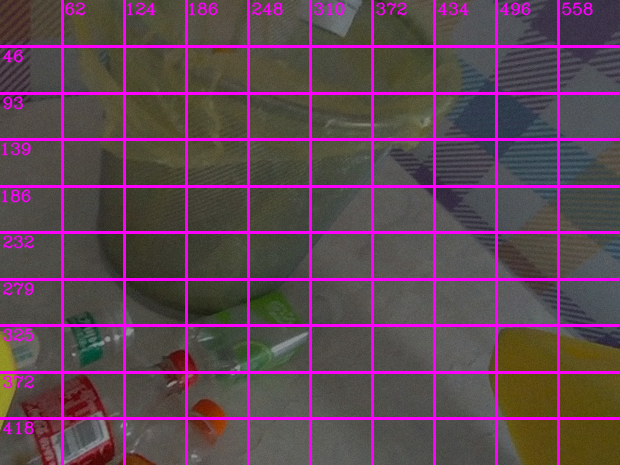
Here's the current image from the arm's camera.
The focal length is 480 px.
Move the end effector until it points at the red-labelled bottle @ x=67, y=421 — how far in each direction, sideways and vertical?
Go 119 mm to the left and 208 mm down.
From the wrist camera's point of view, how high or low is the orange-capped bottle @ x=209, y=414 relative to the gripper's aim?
About 258 mm down.
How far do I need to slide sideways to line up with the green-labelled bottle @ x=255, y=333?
Close to 6 mm to the right.
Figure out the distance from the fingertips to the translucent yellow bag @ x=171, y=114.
About 198 mm from the translucent yellow bag @ x=171, y=114.
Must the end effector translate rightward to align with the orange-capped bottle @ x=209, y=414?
No.
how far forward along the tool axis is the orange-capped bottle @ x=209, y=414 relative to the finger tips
Approx. 183 mm.
